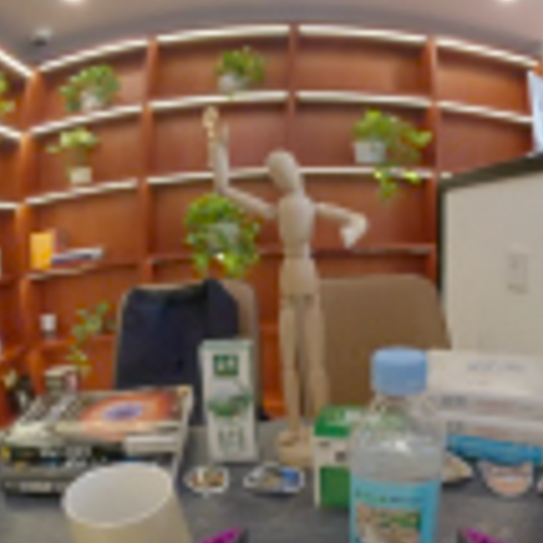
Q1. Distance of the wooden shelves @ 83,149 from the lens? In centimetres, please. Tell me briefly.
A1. Depth: 243 centimetres.

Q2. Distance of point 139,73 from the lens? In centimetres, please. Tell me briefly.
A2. Depth: 245 centimetres.

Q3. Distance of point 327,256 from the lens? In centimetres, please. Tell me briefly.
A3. Depth: 256 centimetres.

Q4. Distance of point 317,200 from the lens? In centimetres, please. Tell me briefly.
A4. Depth: 254 centimetres.

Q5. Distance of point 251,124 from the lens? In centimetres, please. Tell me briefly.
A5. Depth: 248 centimetres.

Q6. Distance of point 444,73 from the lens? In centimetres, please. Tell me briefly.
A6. Depth: 247 centimetres.

